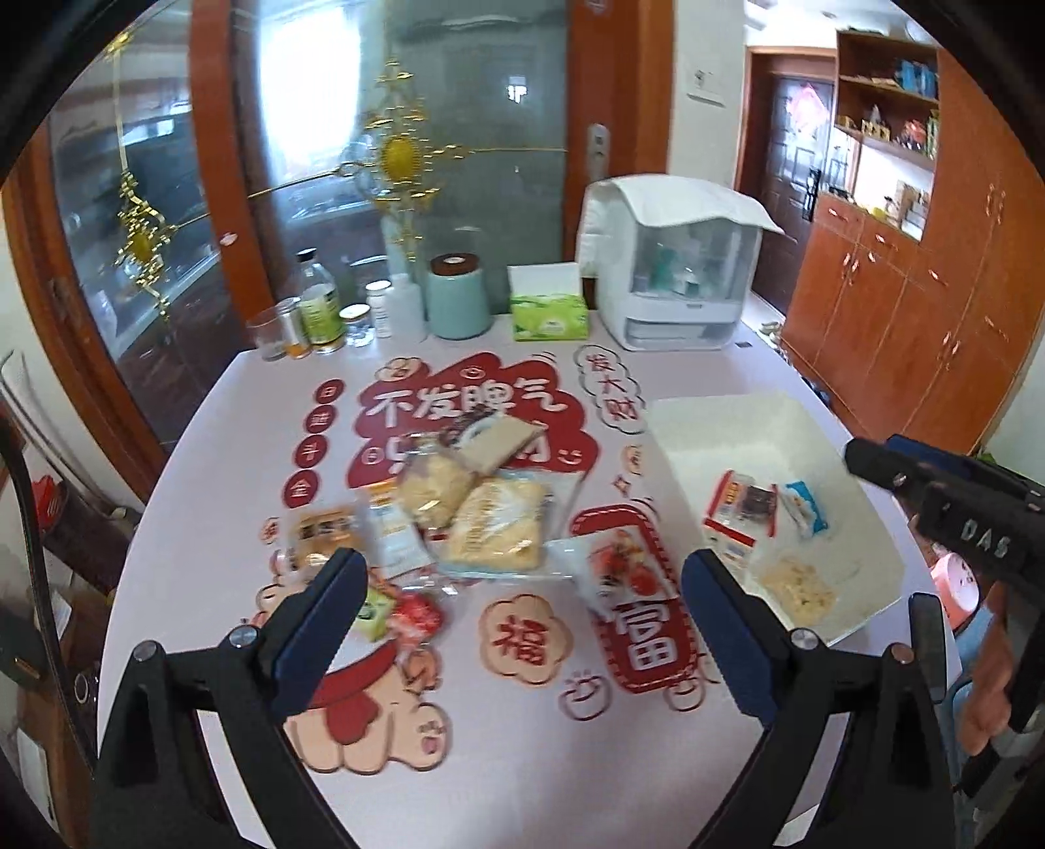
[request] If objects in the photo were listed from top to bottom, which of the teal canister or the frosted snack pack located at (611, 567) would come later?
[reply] the frosted snack pack
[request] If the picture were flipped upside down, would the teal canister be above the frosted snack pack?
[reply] no
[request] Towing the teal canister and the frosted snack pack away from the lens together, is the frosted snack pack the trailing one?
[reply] yes
